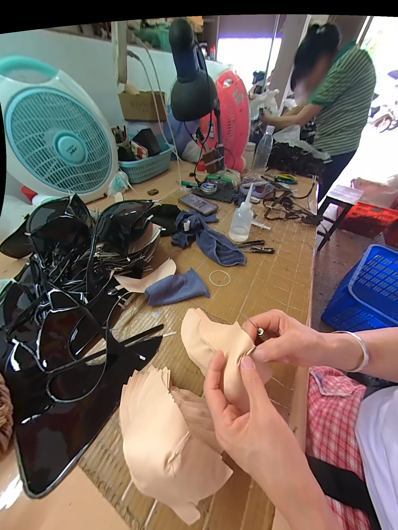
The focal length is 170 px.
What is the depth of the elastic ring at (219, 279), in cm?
45.0
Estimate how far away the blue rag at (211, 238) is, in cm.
51.6
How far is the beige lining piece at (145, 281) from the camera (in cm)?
41.9
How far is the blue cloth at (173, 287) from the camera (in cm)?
41.0
